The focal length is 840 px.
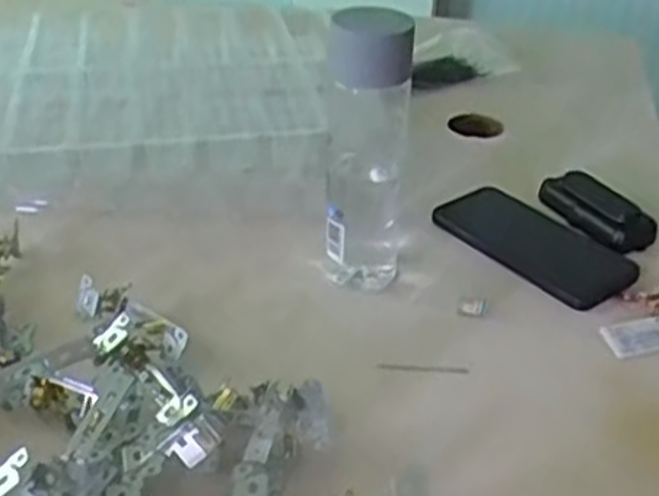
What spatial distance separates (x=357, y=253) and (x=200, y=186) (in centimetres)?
15.9

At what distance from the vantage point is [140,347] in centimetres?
55.8

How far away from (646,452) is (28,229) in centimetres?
51.3

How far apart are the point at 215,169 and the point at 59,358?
0.784ft

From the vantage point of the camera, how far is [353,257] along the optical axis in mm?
646

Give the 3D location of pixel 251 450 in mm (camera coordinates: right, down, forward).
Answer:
(-44, 115, 477)

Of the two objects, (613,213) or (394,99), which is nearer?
(394,99)

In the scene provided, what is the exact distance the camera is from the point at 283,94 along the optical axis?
32.55 inches

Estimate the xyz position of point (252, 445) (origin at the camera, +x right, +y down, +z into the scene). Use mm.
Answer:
(-44, 113, 478)

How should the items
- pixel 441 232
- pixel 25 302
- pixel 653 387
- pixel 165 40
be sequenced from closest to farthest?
pixel 653 387, pixel 25 302, pixel 441 232, pixel 165 40

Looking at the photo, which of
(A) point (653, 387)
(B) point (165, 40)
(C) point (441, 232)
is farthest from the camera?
(B) point (165, 40)

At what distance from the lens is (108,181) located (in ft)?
2.336

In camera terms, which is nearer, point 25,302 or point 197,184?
point 25,302

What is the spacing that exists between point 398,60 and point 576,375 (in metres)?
0.244

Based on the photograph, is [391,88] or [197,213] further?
[197,213]

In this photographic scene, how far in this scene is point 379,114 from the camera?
584 millimetres

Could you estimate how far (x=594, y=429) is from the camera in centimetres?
51.5

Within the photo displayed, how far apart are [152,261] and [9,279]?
105 mm

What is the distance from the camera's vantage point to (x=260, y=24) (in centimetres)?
91.7

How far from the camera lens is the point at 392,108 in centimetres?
57.3

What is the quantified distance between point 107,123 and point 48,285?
189mm

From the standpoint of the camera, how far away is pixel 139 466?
462 mm

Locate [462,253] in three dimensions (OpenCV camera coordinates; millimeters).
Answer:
(111, 4, 701)
